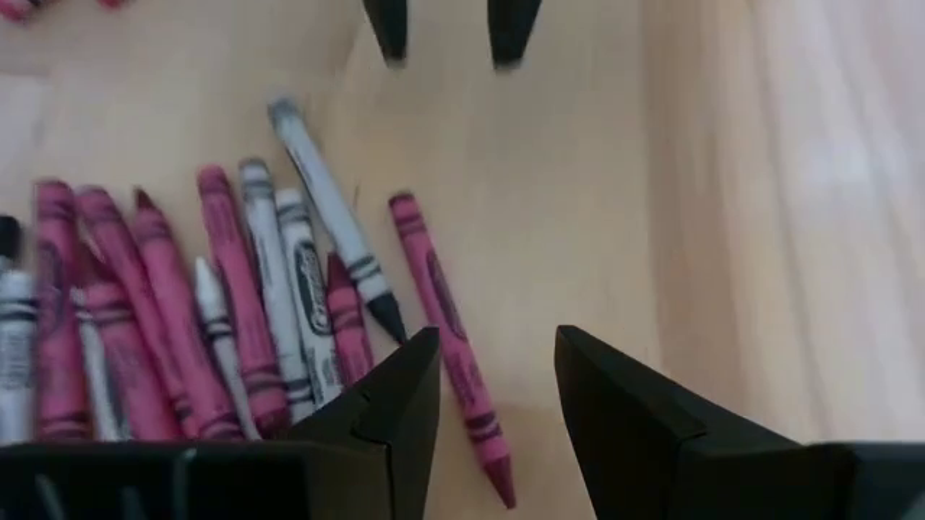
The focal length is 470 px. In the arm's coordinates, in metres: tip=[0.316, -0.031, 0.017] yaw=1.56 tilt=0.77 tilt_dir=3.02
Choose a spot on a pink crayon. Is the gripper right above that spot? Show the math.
Pink crayon: at (473, 399)
Going straight down, the gripper lands at: (488, 364)
Error right in the picture ≈ -0.005 m
Error up in the picture ≈ -0.010 m
Picture right, in the arm's axes = (cos(yaw), sin(yaw)) = (cos(1.56), sin(1.56)) = (0.011, 1.000)
Picture up, in the arm's axes = (-sin(yaw), cos(yaw)) = (-1.000, 0.011)
Move = error right × picture right + error up × picture up = -0.005 × (0.011, 1.000) + (-0.010) × (-1.000, 0.011) = (0.010, -0.005) m
Goal = tip + move = (0.316, -0.031) + (0.010, -0.005) = (0.326, -0.036) m
Distance to move = √(0.010² + (-0.005)²) = 0.011 m
Lined up (within 0.02 m)? 0.011 < 0.02, so yes
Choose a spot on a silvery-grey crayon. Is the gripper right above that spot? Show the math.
Silvery-grey crayon: at (364, 269)
Going straight down, the gripper lands at: (488, 364)
Error right in the picture ≈ -0.036 m
Error up in the picture ≈ 0.025 m
Picture right, in the arm's axes = (cos(yaw), sin(yaw)) = (cos(1.56), sin(1.56)) = (0.011, 1.000)
Picture up, in the arm's axes = (-sin(yaw), cos(yaw)) = (-1.000, 0.011)
Move = error right × picture right + error up × picture up = -0.036 × (0.011, 1.000) + 0.025 × (-1.000, 0.011) = (-0.025, -0.036) m
Goal = tip + move = (0.316, -0.031) + (-0.025, -0.036) = (0.291, -0.067) m
Distance to move = √((-0.025)² + (-0.036)²) = 0.044 m
Lined up (within 0.02 m)? 0.044 ≥ 0.02, so no
